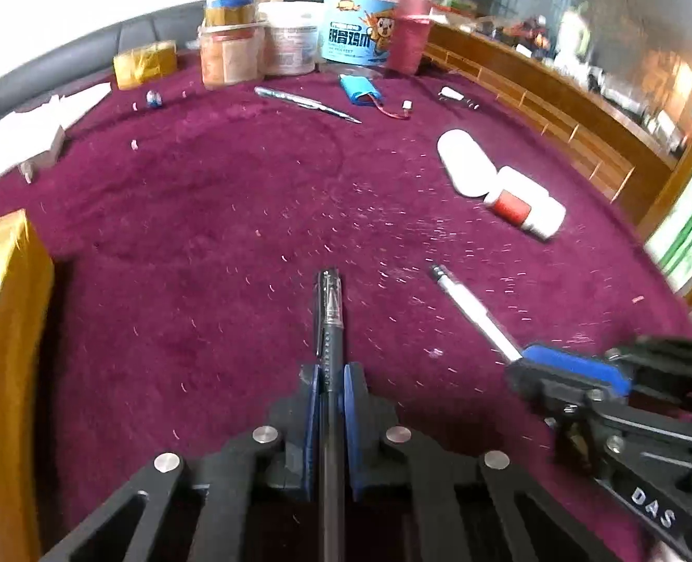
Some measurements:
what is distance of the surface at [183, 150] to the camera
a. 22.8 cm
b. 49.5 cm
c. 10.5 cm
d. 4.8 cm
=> a
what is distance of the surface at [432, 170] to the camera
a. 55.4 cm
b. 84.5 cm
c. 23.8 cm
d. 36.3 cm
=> c
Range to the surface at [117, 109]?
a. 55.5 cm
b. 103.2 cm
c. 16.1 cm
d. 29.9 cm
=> d
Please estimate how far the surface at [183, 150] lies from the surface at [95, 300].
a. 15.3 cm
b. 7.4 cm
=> a
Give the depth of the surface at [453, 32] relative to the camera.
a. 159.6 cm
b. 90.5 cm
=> b
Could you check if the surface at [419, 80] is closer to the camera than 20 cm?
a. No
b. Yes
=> a
